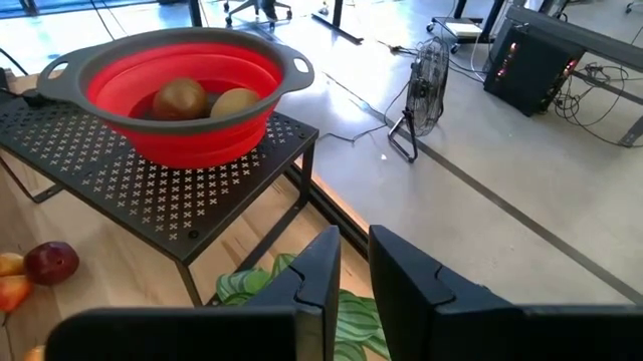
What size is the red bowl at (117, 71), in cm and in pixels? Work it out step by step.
Physical size ≈ 17.9 cm
Edges: (54, 98), (278, 98)
Apparent size = 278 - 54 = 224 px
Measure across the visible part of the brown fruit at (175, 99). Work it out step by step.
Physical size ≈ 5.2 cm
Edges: (154, 99), (206, 99)
Apparent size = 206 - 154 = 52 px
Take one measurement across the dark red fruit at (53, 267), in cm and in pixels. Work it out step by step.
Physical size ≈ 4.5 cm
Edges: (41, 245), (60, 281)
Apparent size = sqrt((60 - 41)^2 + (281 - 245)^2) = 41 px
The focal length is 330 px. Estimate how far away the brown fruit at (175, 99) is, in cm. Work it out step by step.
Depth = focal length * physical size / apparent size = 330 * 5.2 / 52 = 33.0 cm
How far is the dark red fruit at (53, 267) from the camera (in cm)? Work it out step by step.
Depth = focal length * physical size / apparent size = 330 * 4.5 / 41 = 36.2 cm
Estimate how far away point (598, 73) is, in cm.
239.0
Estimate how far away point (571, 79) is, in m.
2.40
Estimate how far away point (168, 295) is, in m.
0.37
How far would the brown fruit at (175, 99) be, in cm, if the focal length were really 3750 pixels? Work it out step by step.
Depth = focal length * physical size / apparent size = 3750 * 5.2 / 52 = 375.0 cm
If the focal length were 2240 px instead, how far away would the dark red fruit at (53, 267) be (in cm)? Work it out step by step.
Depth = focal length * physical size / apparent size = 2240 * 4.5 / 41 = 245.9 cm
